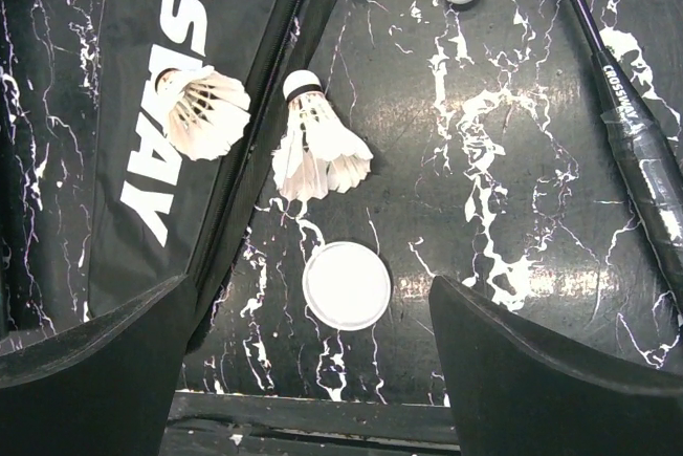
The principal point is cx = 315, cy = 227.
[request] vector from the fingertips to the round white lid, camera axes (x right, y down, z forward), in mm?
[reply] [24, 24, 188]
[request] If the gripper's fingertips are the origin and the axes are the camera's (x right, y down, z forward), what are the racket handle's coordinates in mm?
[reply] [193, -34, 94]
